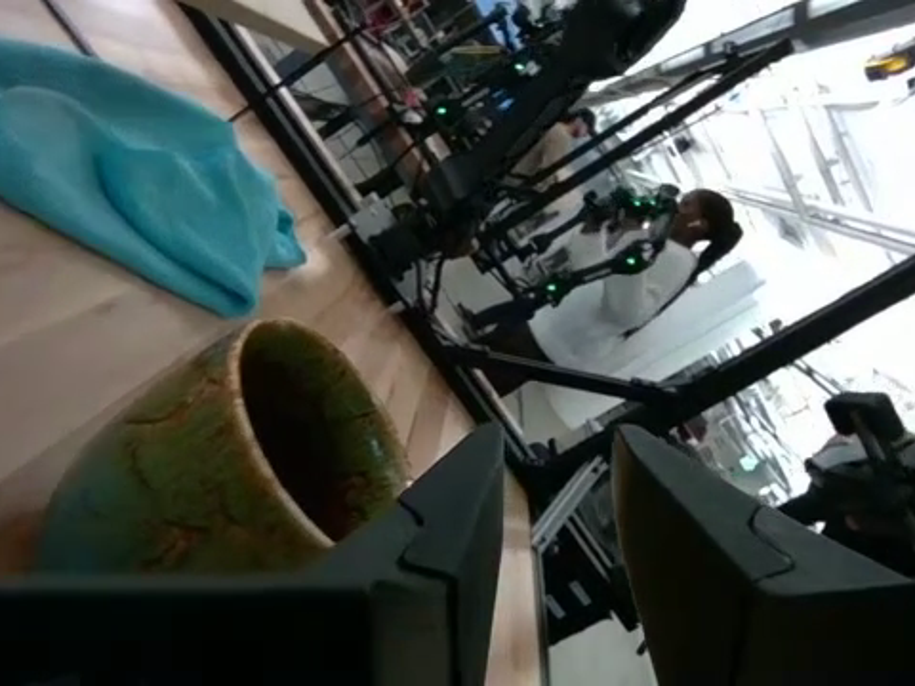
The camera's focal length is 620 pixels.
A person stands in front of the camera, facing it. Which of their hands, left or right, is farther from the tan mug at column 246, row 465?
left
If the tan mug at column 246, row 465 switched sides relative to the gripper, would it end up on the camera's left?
no
